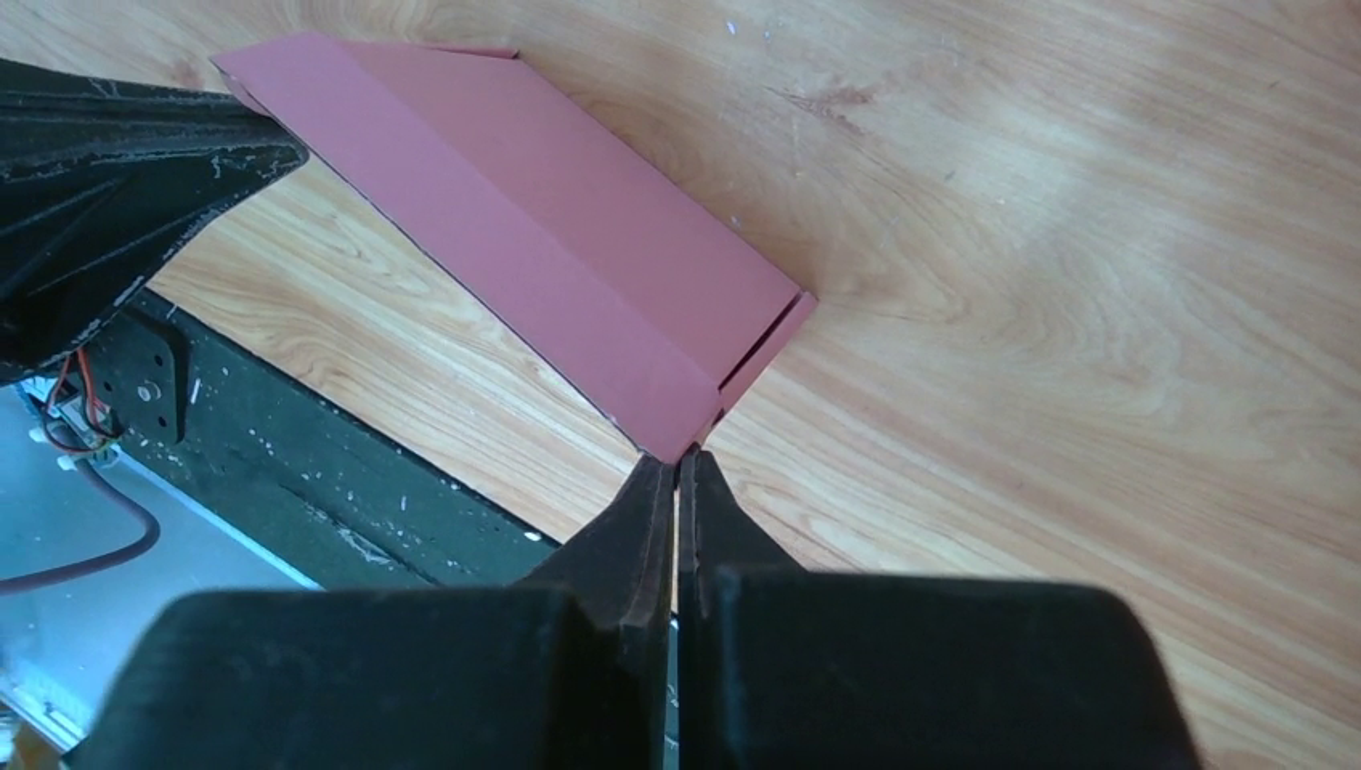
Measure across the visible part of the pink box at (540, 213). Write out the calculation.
True span ≈ 12.7 cm
Opposite edges: (336, 39), (746, 389)
Span in the image = sqrt((746 - 336)^2 + (389 - 39)^2) = 539 px
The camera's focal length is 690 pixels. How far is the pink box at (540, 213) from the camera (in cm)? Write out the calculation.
Distance from the camera = focal length * true span / span in the image = 690 * 12.7 / 539 = 16.3 cm
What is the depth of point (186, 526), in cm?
40.6
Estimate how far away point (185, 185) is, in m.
0.153
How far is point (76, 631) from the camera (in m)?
0.535
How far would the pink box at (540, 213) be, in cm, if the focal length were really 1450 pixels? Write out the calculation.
Distance from the camera = focal length * true span / span in the image = 1450 * 12.7 / 539 = 34.2 cm
